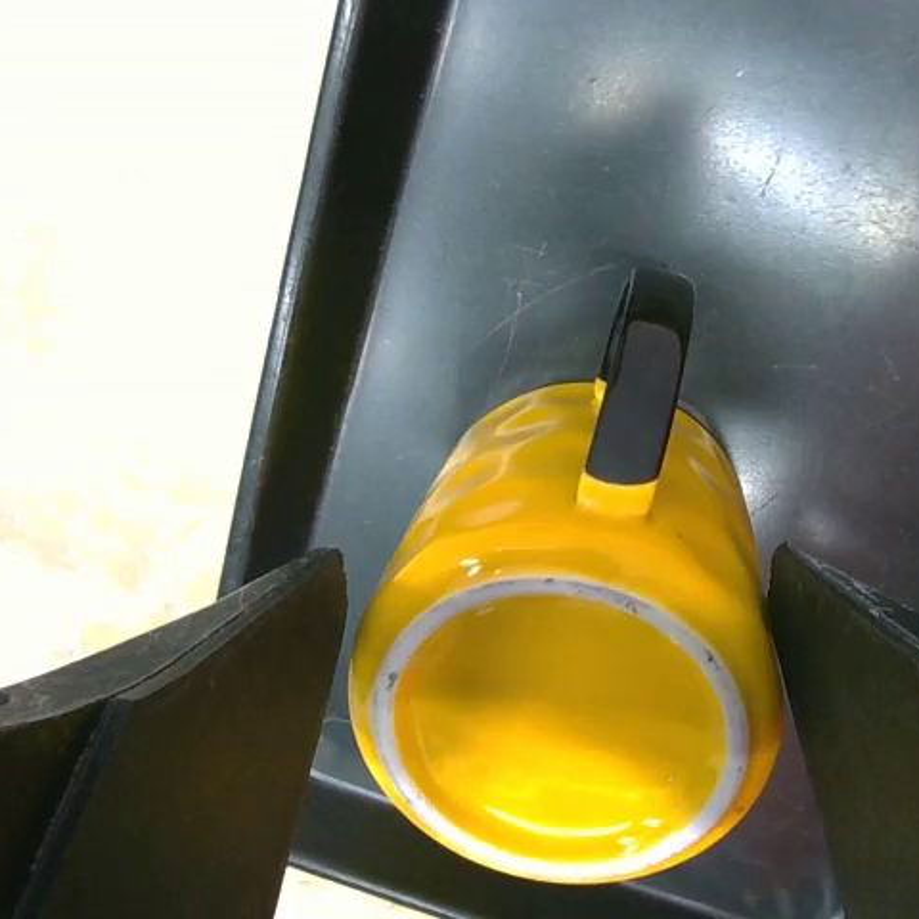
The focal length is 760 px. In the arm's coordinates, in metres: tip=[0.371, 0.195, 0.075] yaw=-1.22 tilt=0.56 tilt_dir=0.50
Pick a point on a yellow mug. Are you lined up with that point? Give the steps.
Yellow mug: pixel (567, 690)
Going straight down, the gripper lands at: (555, 561)
Gap right in the image ≈ 0.004 m
Gap up in the image ≈ -0.014 m
Image right, in the arm's axes = (cos(yaw), sin(yaw)) = (cos(-1.22), sin(-1.22)) = (0.344, -0.939)
Image up, in the arm's axes = (-sin(yaw), cos(yaw)) = (0.939, 0.344)
Move = gap right × image right + gap up × image up = 0.004 × (0.344, -0.939) + (-0.014) × (0.939, 0.344) = (-0.012, -0.009) m
Goal = tip + move = (0.371, 0.195) + (-0.012, -0.009) = (0.359, 0.186) m
Distance to move = √((-0.012)² + (-0.009)²) = 0.015 m
Lined up (within 0.02 m)? 0.015 < 0.02, so yes
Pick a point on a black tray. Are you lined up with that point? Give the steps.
Black tray: pixel (868, 182)
Going straight down, the gripper lands at: (555, 561)
Gap right in the image ≈ 0.068 m
Gap up in the image ≈ 0.072 m
Image right, in the arm's axes = (cos(yaw), sin(yaw)) = (cos(-1.22), sin(-1.22)) = (0.344, -0.939)
Image up, in the arm's axes = (-sin(yaw), cos(yaw)) = (0.939, 0.344)
Move = gap right × image right + gap up × image up = 0.068 × (0.344, -0.939) + 0.072 × (0.939, 0.344) = (0.091, -0.039) m
Goal = tip + move = (0.371, 0.195) + (0.091, -0.039) = (0.462, 0.156) m
Distance to move = √(0.091² + (-0.039)²) = 0.099 m
Lined up (within 0.02 m)? 0.099 ≥ 0.02, so no
